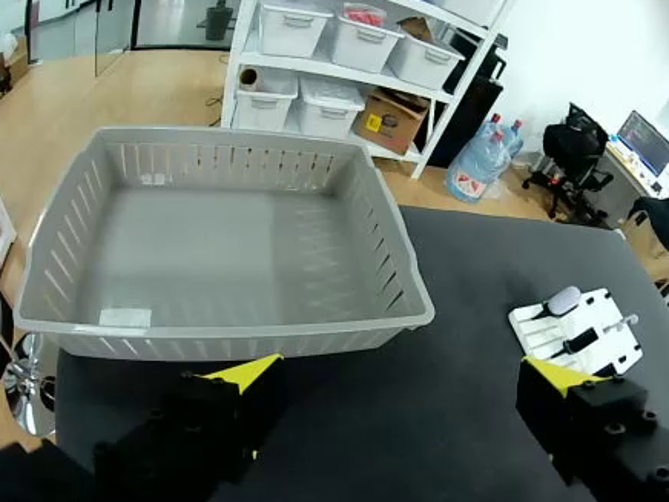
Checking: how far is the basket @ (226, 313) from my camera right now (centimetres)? ~28.9 centimetres
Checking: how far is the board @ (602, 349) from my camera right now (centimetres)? ~34.8 centimetres
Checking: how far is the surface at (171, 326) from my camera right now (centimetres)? ~26.3 centimetres
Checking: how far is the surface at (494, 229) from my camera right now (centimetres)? ~48.1 centimetres
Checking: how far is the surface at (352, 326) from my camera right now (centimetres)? ~23.3 centimetres
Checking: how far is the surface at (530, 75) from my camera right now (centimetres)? ~177.5 centimetres
